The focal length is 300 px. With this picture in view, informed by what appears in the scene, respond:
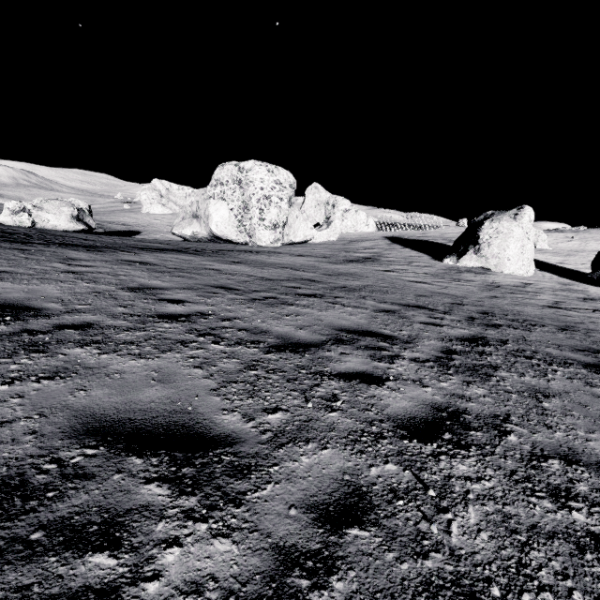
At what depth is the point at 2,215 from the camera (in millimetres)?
21250

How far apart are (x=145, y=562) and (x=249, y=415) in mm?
1303

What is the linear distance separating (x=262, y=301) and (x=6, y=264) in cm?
612

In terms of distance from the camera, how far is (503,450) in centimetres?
271

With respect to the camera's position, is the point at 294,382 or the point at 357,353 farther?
the point at 357,353

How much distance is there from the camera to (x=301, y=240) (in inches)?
1261

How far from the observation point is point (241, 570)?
57.8 inches

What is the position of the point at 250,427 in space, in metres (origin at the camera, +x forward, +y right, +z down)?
(2.54, -0.42, 1.08)

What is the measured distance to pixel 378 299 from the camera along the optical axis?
9.31m

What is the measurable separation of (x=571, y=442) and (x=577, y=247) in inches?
1690

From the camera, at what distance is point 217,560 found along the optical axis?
1.50 metres

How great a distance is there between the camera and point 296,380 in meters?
3.48

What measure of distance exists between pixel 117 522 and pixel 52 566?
282 mm

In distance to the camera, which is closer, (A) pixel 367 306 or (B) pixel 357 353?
(B) pixel 357 353

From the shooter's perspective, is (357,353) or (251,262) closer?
(357,353)

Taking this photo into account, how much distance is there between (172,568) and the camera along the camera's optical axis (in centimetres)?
144

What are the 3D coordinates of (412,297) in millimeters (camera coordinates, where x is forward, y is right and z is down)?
(10594, 3956, -83)

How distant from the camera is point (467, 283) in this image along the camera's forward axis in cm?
1641

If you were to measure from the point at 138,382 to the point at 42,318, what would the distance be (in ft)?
8.00

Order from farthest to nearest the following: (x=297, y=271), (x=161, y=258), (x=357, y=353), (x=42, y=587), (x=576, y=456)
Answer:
(x=297, y=271) → (x=161, y=258) → (x=357, y=353) → (x=576, y=456) → (x=42, y=587)

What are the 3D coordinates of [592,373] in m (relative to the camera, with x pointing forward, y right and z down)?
(5.26, 5.12, 1.29)

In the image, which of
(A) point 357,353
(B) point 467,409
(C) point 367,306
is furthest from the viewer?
(C) point 367,306

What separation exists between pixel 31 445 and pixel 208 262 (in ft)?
35.6
